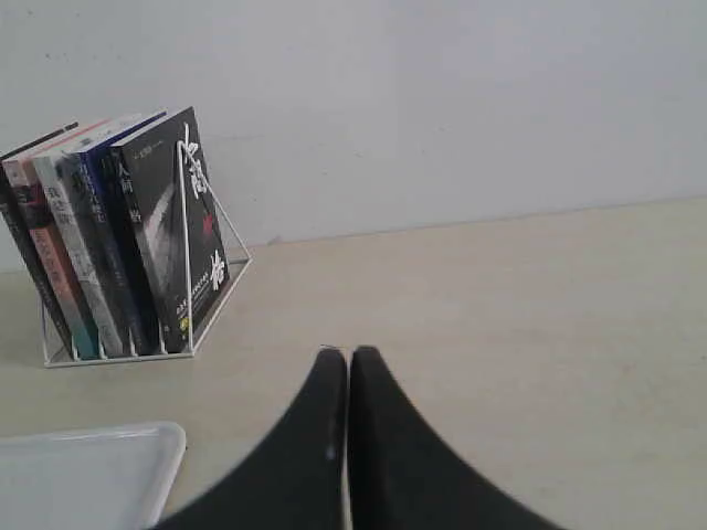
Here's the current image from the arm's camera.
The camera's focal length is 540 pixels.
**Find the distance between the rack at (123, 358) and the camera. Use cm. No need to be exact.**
53

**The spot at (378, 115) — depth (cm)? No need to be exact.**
63

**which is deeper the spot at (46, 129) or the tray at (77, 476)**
spot at (46, 129)

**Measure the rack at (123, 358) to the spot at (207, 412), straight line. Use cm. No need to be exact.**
14

